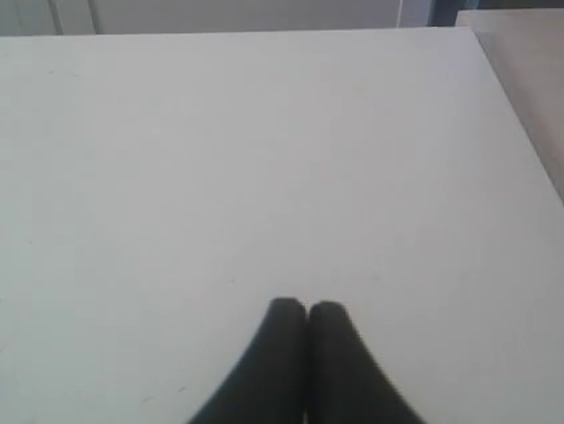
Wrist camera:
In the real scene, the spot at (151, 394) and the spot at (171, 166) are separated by 21 cm, point to point.
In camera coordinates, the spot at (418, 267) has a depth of 49 cm.
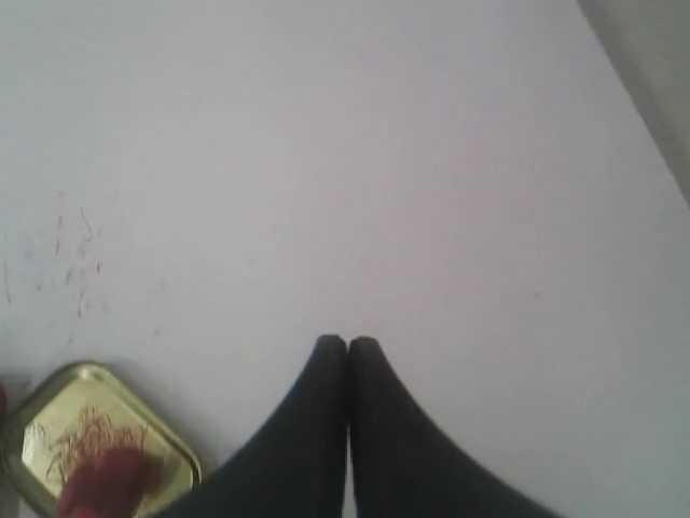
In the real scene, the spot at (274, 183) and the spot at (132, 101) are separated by 16 cm, point to point.
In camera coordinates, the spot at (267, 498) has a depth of 6 cm.
